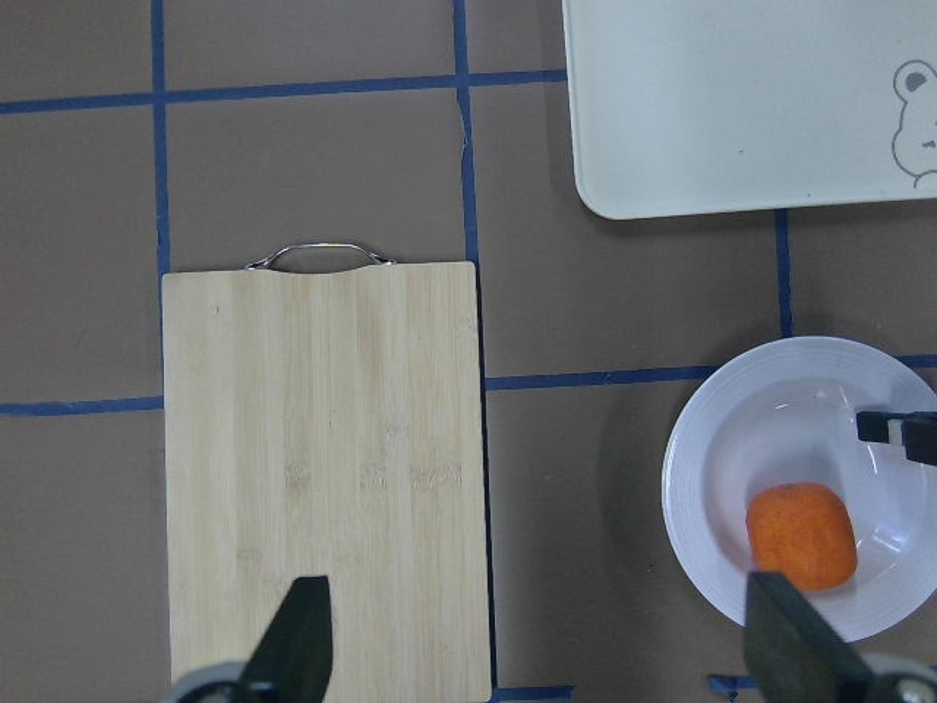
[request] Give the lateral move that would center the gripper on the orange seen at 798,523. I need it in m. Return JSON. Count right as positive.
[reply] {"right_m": 0.212}
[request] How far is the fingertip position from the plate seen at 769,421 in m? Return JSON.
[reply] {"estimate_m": 0.418}
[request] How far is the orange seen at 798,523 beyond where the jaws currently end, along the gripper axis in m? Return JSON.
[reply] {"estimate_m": 0.303}
